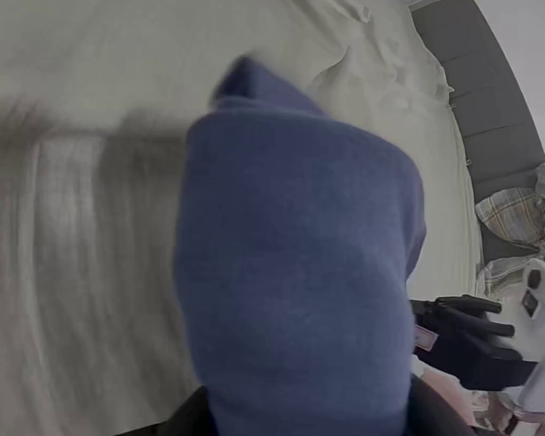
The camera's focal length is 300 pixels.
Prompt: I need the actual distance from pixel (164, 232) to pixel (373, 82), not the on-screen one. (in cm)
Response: 33.0 cm

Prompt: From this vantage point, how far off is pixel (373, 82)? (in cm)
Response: 34.2 cm

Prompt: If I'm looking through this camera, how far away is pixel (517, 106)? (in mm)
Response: 719 mm

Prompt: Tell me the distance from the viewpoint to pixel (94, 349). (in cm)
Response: 8.9 cm

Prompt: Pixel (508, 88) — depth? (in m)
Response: 0.737 m

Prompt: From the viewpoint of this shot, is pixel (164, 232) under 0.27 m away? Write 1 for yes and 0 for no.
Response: 1

